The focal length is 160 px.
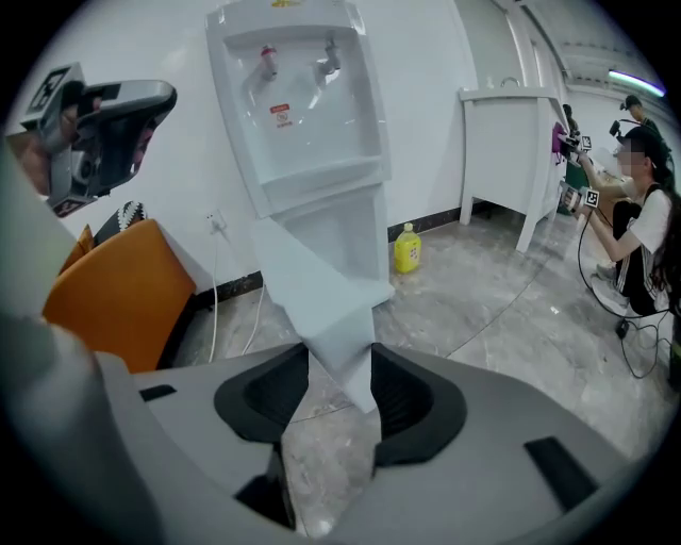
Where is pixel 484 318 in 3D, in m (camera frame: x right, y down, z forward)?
(0.452, 0.155, 0.403)

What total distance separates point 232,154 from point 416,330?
86.0 centimetres

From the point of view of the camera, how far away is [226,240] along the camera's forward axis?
0.59m

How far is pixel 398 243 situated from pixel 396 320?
0.987 ft

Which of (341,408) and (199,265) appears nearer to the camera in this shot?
(341,408)

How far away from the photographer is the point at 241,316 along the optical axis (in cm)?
61.1

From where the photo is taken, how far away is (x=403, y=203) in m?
0.77

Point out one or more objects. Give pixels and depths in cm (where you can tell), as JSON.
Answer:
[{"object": "white table", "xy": [512, 160]}, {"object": "seated person", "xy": [643, 212]}, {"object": "yellow bottle", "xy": [407, 250], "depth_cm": 59.9}]

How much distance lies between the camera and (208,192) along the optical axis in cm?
47.1

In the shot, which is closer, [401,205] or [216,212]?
[216,212]

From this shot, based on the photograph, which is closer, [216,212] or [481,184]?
[216,212]

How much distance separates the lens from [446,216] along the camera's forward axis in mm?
892

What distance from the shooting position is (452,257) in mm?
669

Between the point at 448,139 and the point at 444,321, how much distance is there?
2.984ft

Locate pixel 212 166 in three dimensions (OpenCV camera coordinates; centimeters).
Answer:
(-47.8, -38.0, 43.3)

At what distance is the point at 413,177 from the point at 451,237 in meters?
0.39

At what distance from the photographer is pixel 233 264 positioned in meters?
0.65

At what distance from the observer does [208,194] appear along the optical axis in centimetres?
47.5
